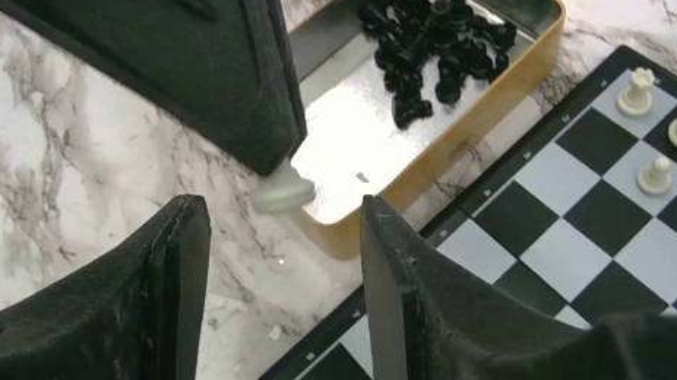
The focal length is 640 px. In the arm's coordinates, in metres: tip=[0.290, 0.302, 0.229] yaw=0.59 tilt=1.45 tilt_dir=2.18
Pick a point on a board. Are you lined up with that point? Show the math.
Board: pixel (563, 228)
Spot straight below the gripper: (282, 208)
Offset right in the image ≈ 0.099 m
Offset up in the image ≈ 0.067 m (as if seen from straight overhead; perspective puts the point's pixel below the landing spot)
Image right, in the arm's axes = (cos(yaw), sin(yaw)) = (cos(0.59), sin(0.59)) = (0.831, 0.556)
Image up, in the arm's axes = (-sin(yaw), cos(yaw)) = (-0.556, 0.831)
Move = offset right × image right + offset up × image up = 0.099 × (0.831, 0.556) + 0.067 × (-0.556, 0.831) = (0.045, 0.111) m
Goal = tip + move = (0.290, 0.302) + (0.045, 0.111) = (0.335, 0.413) m
Distance to move = √(0.045² + 0.111²) = 0.120 m
Lined up (within 0.02 m)? 0.120 ≥ 0.02, so no
